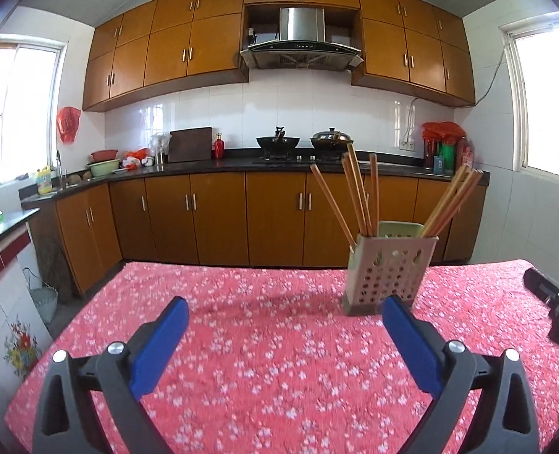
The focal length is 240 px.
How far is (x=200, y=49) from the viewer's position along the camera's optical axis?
133.3cm

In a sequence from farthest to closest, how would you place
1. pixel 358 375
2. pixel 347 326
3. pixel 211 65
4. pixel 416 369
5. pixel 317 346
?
1. pixel 211 65
2. pixel 347 326
3. pixel 317 346
4. pixel 358 375
5. pixel 416 369

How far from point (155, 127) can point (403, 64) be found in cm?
224.7

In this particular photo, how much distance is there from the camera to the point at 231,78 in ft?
5.320

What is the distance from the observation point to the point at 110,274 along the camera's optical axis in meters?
1.511

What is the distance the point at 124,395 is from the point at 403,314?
0.361 feet

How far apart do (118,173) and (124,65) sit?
100.4 centimetres

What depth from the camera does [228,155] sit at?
6.390 ft

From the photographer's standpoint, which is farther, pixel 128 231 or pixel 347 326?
pixel 128 231

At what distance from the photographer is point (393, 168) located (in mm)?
1601

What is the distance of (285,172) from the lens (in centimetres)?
144.1

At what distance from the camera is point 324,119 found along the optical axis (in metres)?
1.840

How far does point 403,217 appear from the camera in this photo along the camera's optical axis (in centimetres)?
150.7

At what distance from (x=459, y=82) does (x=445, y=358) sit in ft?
7.653

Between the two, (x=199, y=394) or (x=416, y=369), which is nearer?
(x=416, y=369)

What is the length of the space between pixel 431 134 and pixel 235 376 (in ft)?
7.399

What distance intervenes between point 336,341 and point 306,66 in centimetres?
195.2

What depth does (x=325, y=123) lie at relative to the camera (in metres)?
1.850

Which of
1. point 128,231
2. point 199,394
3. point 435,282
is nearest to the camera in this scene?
point 199,394

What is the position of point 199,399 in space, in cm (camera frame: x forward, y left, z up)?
(20.4, 9.4, -19.6)

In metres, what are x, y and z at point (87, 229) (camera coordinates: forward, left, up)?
(1.267, 1.377, -0.005)

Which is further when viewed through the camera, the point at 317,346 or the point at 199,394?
the point at 317,346

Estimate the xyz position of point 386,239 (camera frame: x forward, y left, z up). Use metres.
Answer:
(0.300, -0.147, -0.016)
